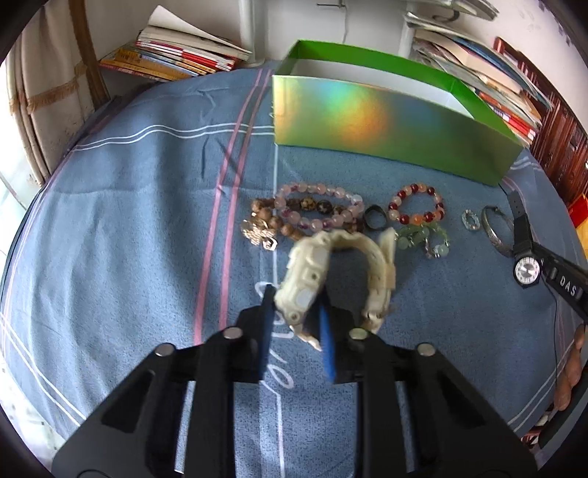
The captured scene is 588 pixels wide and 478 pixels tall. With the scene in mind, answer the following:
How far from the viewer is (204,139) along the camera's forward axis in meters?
0.21

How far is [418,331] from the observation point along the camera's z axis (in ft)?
0.39

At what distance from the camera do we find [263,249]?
0.15 metres

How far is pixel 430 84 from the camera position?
268 mm

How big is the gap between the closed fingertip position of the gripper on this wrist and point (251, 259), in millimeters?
35

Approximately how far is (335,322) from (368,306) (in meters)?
0.04

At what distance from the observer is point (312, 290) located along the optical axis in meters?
0.10

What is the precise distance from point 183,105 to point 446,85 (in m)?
0.43

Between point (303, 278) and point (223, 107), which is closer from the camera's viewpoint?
point (303, 278)

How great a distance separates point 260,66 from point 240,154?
1.108 ft

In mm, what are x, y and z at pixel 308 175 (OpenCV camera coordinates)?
(12, -49, 186)

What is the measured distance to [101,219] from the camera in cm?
15.7

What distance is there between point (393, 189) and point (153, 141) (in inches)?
10.28

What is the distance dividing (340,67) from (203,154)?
0.846 feet

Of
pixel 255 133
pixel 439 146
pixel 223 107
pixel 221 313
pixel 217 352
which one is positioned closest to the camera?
pixel 217 352

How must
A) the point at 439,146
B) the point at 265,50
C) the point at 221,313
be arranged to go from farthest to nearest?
the point at 265,50 → the point at 439,146 → the point at 221,313

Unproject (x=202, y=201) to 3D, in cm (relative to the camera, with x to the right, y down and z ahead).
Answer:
(-7.3, -2.5, 16.9)

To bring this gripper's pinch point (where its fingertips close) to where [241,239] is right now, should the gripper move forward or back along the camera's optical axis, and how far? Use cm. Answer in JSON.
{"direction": "forward", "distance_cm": 2.0}

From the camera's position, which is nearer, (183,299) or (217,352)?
(217,352)

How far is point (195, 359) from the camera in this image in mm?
67

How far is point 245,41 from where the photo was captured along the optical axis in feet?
1.10

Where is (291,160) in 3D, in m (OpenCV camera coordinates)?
(-0.002, -0.066, 0.197)

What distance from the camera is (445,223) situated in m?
0.16

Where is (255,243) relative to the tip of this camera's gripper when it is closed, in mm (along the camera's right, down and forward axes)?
(-25, -28, 17)

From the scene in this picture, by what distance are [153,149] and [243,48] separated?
336 mm

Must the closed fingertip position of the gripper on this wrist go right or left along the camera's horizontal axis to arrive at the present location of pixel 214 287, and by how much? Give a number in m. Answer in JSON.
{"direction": "left", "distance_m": 0.049}

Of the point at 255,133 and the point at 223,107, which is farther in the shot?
the point at 223,107
